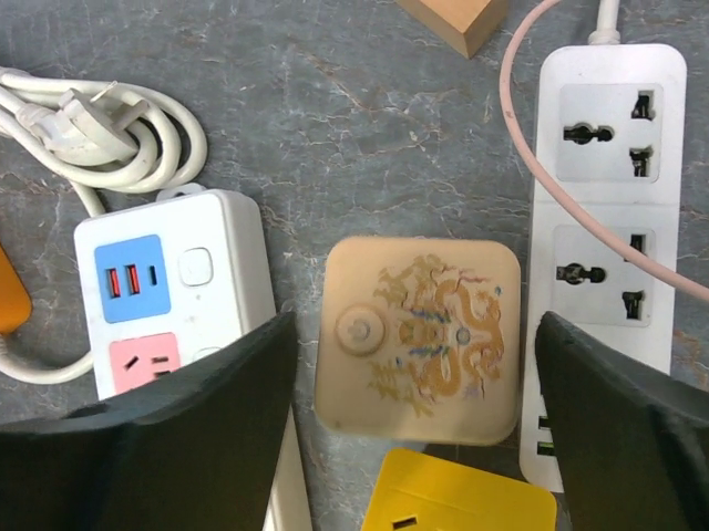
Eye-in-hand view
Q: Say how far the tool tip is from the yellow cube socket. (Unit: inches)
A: 2.4
